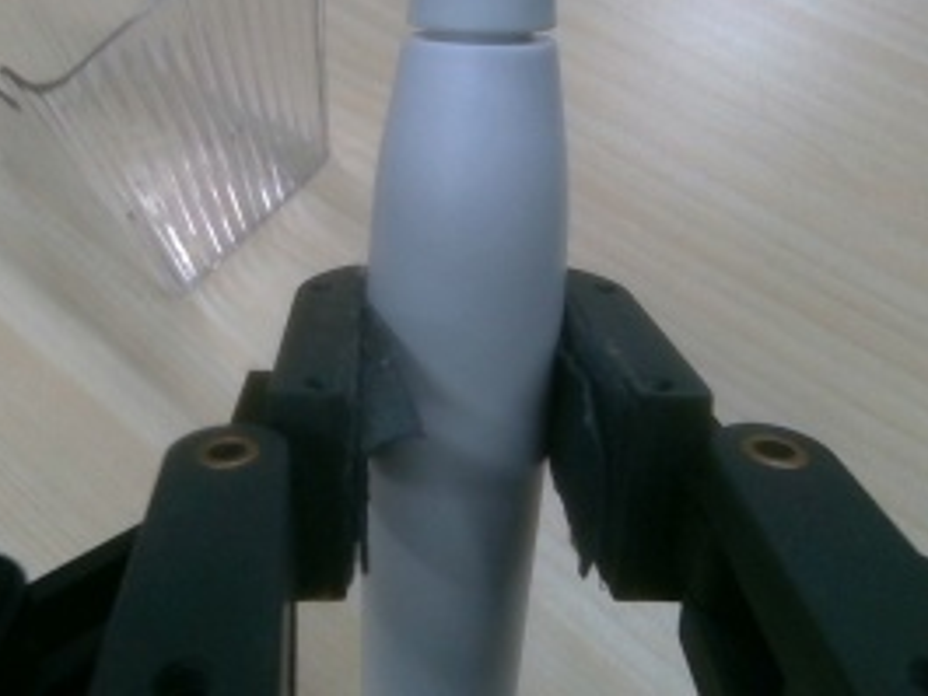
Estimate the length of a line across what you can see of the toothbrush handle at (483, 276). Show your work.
True span ≈ 2.3 cm
Opposite edges: (369, 274), (565, 278)
Span in the image = √((565 − 369)² + (278 − 274)²) = 196 px
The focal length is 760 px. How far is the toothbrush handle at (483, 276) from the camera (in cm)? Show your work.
Depth = focal length × true span ÷ span in the image = 760 × 2.3 ÷ 196 = 8.9 cm
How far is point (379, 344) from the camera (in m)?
0.09
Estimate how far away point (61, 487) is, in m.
0.23
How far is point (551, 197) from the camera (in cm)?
8.6
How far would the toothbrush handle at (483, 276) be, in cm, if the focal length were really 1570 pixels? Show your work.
Depth = focal length × true span ÷ span in the image = 1570 × 2.3 ÷ 196 = 18.4 cm
